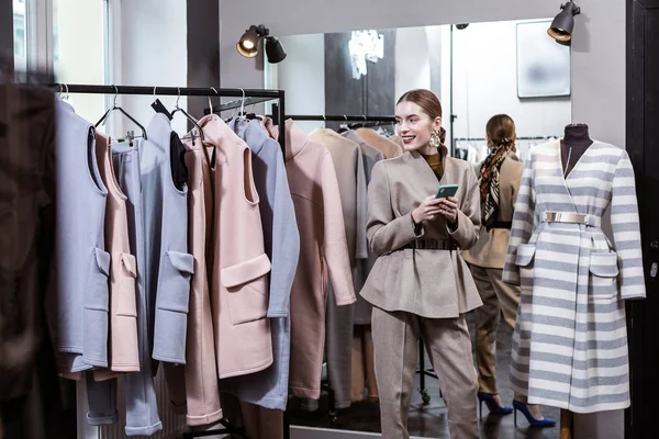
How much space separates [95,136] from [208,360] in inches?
32.1

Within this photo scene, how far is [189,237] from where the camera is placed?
2395mm

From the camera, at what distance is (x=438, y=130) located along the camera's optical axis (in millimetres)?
2691

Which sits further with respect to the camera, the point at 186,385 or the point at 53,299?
the point at 186,385

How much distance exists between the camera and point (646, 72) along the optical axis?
3.12 meters

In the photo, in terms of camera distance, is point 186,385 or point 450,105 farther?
point 450,105

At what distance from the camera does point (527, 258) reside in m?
2.87

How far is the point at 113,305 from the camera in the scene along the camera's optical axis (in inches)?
84.7

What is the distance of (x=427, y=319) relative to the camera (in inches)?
104

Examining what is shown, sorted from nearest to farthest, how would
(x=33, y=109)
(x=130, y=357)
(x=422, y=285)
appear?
1. (x=33, y=109)
2. (x=130, y=357)
3. (x=422, y=285)

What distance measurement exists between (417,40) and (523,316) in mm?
1369

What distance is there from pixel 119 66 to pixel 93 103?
0.26 metres

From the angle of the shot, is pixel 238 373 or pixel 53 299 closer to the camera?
pixel 53 299

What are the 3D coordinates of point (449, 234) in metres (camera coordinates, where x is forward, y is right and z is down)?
(2.56, 0.43, 0.05)

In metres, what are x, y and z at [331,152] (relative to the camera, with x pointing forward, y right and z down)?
(3.38, 0.01, -0.32)

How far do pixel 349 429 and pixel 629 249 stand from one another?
1572mm

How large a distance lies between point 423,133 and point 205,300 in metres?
0.99

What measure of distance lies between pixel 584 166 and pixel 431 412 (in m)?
1.34

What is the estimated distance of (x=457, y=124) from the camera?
3246 millimetres

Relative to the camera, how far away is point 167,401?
343 centimetres

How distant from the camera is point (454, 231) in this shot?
2561 millimetres

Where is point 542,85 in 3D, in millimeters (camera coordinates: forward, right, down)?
(3180, 940, -595)

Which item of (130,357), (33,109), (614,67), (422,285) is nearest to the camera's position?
(33,109)
